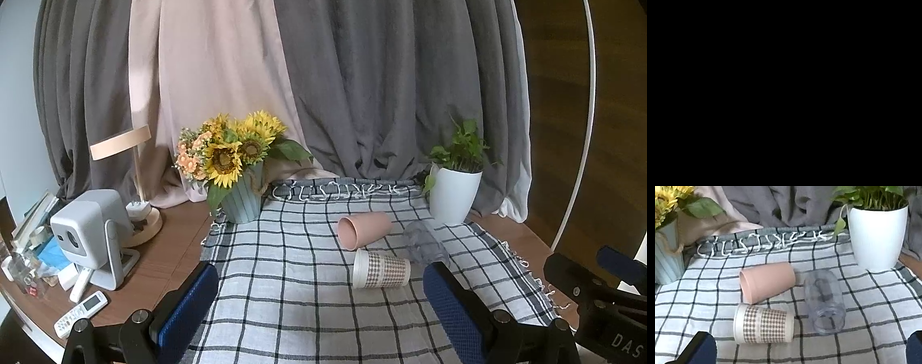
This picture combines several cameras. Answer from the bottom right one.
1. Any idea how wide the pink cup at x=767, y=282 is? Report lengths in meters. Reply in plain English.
The pink cup at x=767, y=282 is roughly 0.070m across.
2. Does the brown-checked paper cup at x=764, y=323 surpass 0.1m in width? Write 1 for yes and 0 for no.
0
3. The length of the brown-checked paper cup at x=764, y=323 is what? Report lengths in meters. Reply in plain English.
The actual length of the brown-checked paper cup at x=764, y=323 is close to 0.099m.
